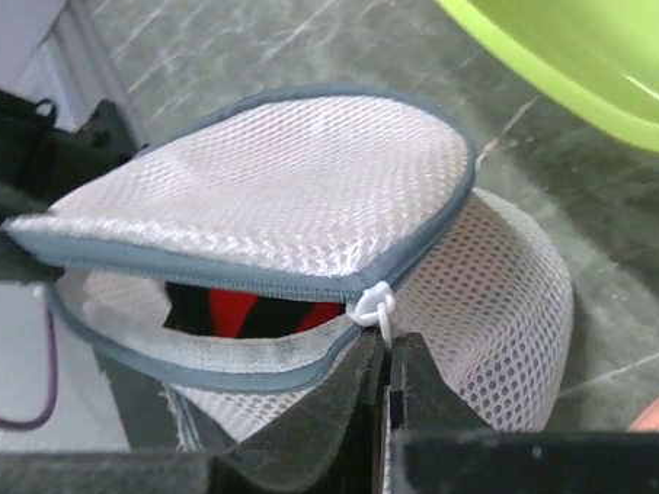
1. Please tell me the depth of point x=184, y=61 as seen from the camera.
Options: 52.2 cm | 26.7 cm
52.2 cm
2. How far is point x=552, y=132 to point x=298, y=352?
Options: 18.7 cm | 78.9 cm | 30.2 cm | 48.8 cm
18.7 cm
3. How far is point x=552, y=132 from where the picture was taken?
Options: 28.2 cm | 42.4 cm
28.2 cm
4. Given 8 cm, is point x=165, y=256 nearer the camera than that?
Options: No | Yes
No
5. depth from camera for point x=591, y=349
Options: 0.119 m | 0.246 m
0.246 m
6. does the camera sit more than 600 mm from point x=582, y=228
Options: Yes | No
No
